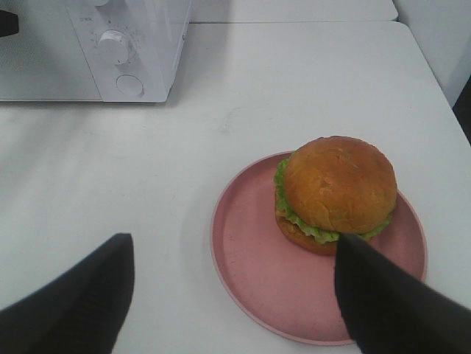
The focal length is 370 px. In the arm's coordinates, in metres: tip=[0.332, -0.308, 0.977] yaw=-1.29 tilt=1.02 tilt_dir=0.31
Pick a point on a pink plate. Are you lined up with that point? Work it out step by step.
Pink plate: at (250, 251)
Where the gripper would land, going straight down: below the picture
Error right in the picture ~ 0.013 m
Error up in the picture ~ 0.109 m
Picture right, in the arm's axes = (cos(yaw), sin(yaw)) = (cos(-1.29), sin(-1.29)) = (0.277, -0.961)
Picture up, in the arm's axes = (-sin(yaw), cos(yaw)) = (0.961, 0.277)
Move = error right * picture right + error up * picture up = 0.013 * (0.277, -0.961) + 0.109 * (0.961, 0.277) = (0.108, 0.018) m
Target = tip + move = (0.332, -0.308) + (0.108, 0.018) = (0.440, -0.290) m
Distance to move = sqrt(0.108**2 + 0.018**2) = 0.109 m
Lined up (within 0.02 m)? 0.109 >= 0.02, so no
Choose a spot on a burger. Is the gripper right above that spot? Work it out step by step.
Burger: at (338, 188)
Where the gripper would land, going straight down: below the picture
Error right in the picture ~ 0.084 m
Error up in the picture ~ 0.119 m
Picture right, in the arm's axes = (cos(yaw), sin(yaw)) = (cos(-1.29), sin(-1.29)) = (0.277, -0.961)
Picture up, in the arm's axes = (-sin(yaw), cos(yaw)) = (0.961, 0.277)
Move = error right * picture right + error up * picture up = 0.084 * (0.277, -0.961) + 0.119 * (0.961, 0.277) = (0.138, -0.048) m
Target = tip + move = (0.332, -0.308) + (0.138, -0.048) = (0.470, -0.356) m
Distance to move = sqrt(0.138**2 + (-0.048)**2) = 0.146 m
Lined up (within 0.02 m)? 0.146 >= 0.02, so no
